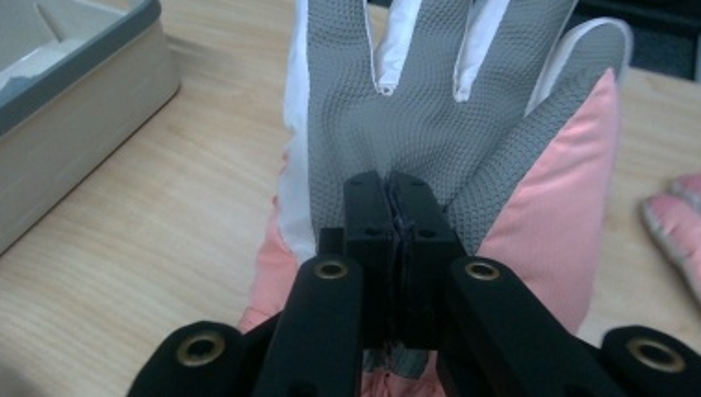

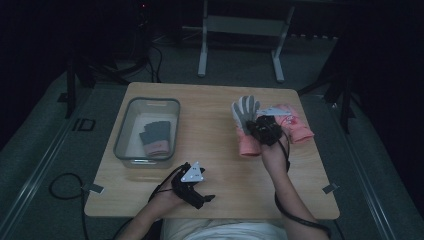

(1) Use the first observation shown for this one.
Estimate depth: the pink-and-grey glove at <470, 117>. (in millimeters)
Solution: 130
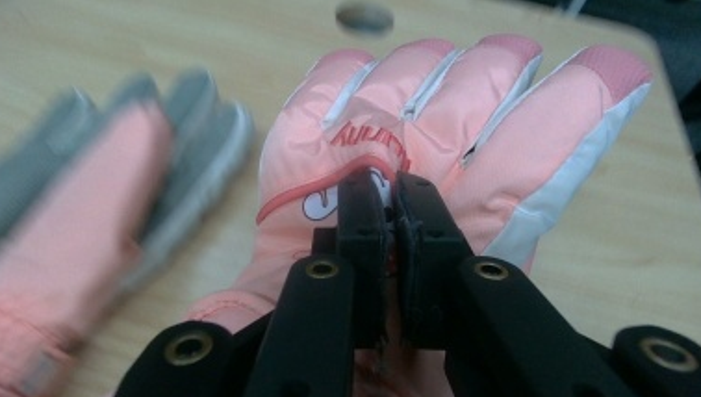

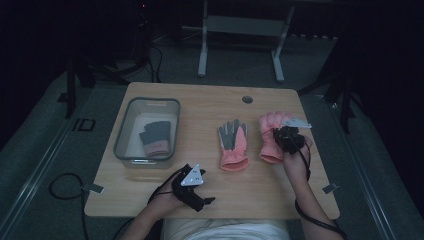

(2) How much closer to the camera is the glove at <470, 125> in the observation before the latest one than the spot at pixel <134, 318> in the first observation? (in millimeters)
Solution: 115
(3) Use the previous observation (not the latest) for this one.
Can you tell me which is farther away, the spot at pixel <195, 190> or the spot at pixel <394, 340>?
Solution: spot at pixel <195, 190>
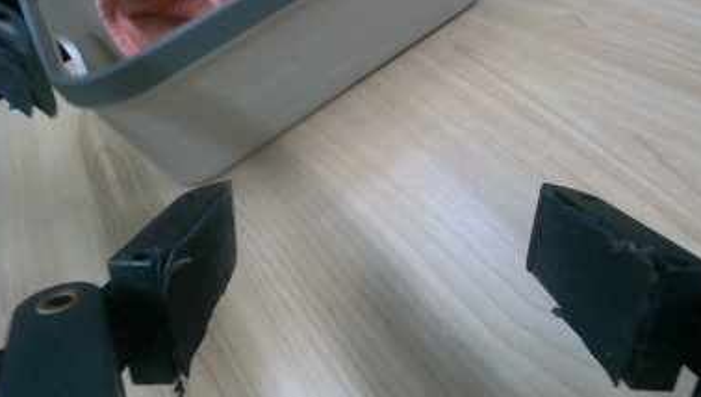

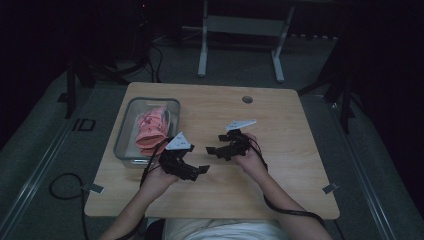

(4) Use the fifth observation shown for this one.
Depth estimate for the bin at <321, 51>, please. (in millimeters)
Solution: 218
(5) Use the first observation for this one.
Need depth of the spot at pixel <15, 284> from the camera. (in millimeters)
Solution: 257
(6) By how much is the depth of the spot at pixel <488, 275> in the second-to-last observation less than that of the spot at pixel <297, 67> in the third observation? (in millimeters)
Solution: 118
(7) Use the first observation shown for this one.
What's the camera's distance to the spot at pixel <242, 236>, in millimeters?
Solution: 278
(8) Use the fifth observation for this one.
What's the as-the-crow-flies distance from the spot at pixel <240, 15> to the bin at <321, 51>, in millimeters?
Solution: 55
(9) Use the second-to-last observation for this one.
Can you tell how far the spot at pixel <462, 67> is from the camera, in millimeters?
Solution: 243
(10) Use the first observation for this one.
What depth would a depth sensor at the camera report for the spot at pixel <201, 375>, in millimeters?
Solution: 51
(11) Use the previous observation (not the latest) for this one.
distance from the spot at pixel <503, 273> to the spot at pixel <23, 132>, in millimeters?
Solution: 367
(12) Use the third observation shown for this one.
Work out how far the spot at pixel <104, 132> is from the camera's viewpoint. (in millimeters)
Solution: 170
